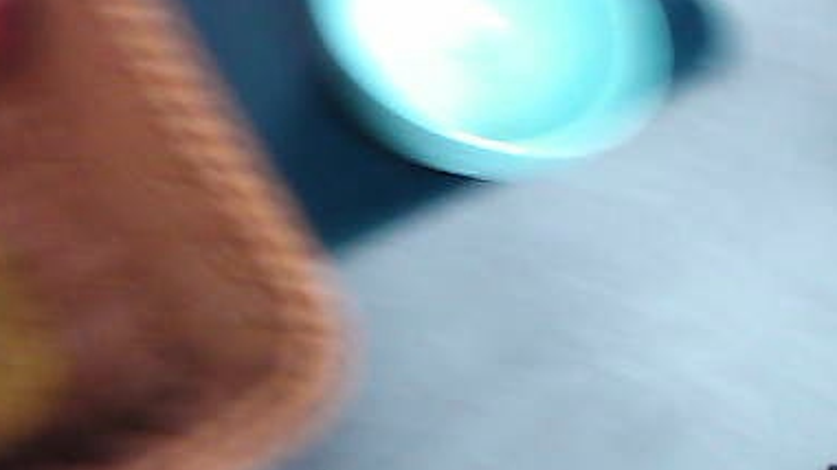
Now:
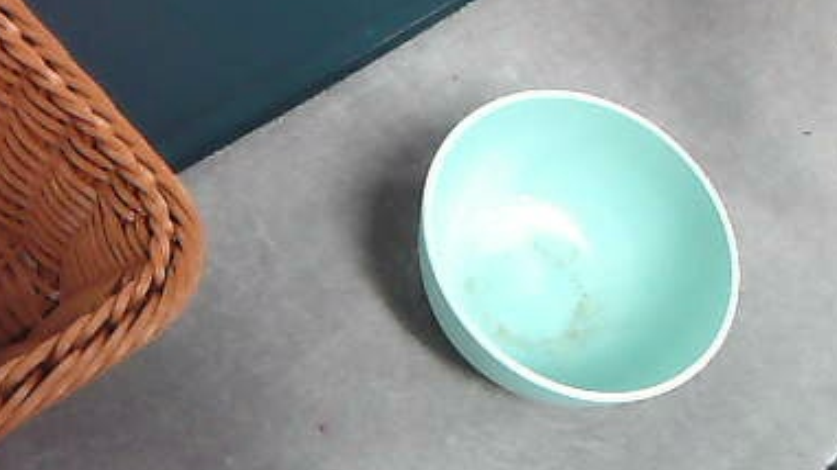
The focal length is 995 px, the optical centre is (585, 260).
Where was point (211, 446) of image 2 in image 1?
out of view
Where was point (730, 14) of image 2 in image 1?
out of view
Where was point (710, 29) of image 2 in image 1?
out of view
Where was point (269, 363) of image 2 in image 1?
out of view
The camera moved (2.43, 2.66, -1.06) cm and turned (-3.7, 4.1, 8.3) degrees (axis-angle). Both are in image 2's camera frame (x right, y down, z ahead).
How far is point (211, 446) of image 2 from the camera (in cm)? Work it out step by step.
In image 1: out of view, so can't triangulate
Estimated depth ≈ 32.4 cm
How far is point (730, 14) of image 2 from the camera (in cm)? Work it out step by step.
In image 1: out of view, so can't triangulate
Estimated depth ≈ 51.0 cm
